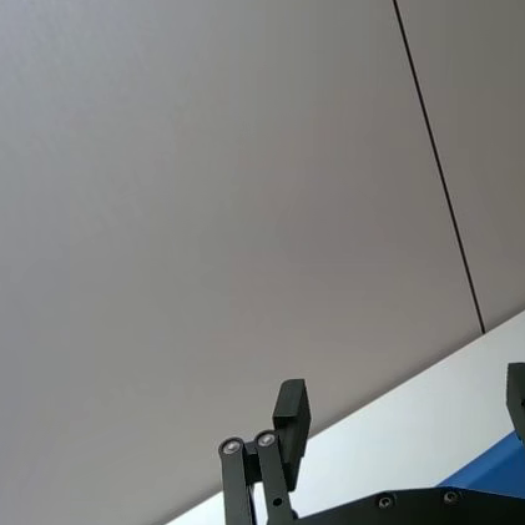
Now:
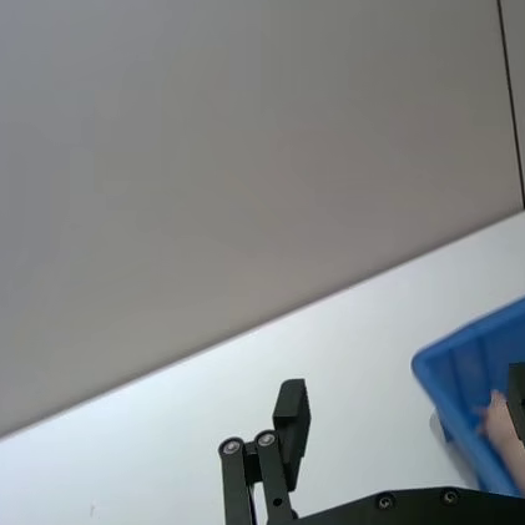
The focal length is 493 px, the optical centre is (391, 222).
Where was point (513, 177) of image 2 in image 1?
[467, 304]
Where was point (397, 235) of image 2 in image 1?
[355, 378]
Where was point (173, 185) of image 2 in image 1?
[112, 358]
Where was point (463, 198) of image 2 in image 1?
[419, 331]
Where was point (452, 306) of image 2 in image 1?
[418, 456]
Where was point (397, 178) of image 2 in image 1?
[350, 321]
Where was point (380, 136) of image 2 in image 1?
[329, 281]
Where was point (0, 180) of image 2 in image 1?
out of view
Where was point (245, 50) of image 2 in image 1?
[186, 215]
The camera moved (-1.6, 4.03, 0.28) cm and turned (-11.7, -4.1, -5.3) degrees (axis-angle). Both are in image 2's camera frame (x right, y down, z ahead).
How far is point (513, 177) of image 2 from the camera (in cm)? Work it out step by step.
Match in image 1: (467, 304)
Lens distortion: small
With the camera's turn undone = (467, 304) rotated by (11.7, 4.1, 5.3) degrees = (499, 211)
Parallax in y = 211 − 177 = 34 px
Pixels from centre = 211 − 222 = -11 px
Depth = (focal length × move down − pixels from centre × move ahead) ÷ parallax = (493 × 4.03 − (-11) × 0.28) ÷ 34 = (1986.79 − (-3.08)) ÷ 34 = 1989.87 ÷ 34 = 58.5 cm
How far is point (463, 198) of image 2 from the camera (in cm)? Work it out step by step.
Match in image 1: (419, 331)
Lens distortion: small
With the camera's turn undone = (419, 331) rotated by (11.7, 4.1, 5.3) degrees = (448, 233)
Parallax in y = 233 − 198 = 35 px
Pixels from centre = 233 − 222 = 11 px
Depth = (focal length × move down − pixels from centre × move ahead) ÷ parallax = (493 × 4.03 − 11 × 0.28) ÷ 35 = (1986.79 − 3.08) ÷ 35 = 1983.71 ÷ 35 = 56.7 cm
